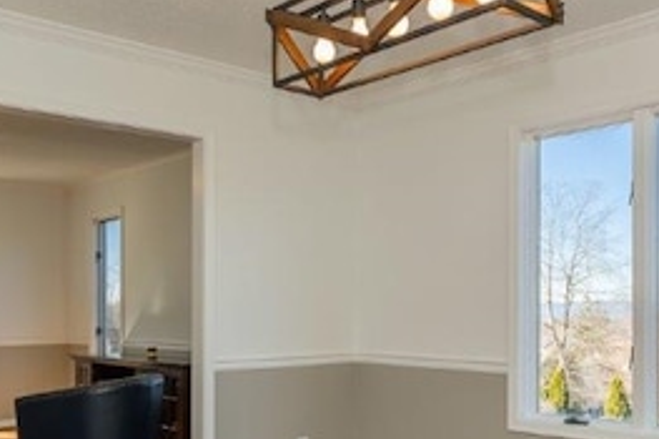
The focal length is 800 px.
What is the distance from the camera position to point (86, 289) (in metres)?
7.93

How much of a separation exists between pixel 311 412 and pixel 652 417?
6.31ft

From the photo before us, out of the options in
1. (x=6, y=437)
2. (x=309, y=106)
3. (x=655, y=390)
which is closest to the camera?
(x=655, y=390)

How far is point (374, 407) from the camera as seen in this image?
16.2 feet

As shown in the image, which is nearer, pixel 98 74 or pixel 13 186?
pixel 98 74

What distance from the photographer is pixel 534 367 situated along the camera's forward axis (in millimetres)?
4299

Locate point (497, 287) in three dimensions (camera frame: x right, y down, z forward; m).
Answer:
(0.90, 0.38, 4.40)

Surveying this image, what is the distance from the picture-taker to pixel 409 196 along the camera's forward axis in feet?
16.1

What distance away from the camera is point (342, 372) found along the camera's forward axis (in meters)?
5.01

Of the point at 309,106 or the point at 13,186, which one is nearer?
the point at 309,106

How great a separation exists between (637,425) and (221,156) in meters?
2.56

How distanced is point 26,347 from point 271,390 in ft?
14.2

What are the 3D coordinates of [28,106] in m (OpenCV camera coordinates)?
(-1.41, -0.52, 3.71)

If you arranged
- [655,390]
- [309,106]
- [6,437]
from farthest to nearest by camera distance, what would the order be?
[6,437] > [309,106] > [655,390]

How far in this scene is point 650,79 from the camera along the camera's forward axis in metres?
3.96

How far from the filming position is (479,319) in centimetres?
447

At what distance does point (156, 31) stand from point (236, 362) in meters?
1.82

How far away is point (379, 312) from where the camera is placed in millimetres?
4997

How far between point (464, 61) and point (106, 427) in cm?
296

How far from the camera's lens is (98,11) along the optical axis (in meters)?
3.69

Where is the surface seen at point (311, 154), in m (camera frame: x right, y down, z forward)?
(-0.12, -0.38, 4.98)

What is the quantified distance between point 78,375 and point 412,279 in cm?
371

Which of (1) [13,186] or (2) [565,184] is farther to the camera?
(1) [13,186]
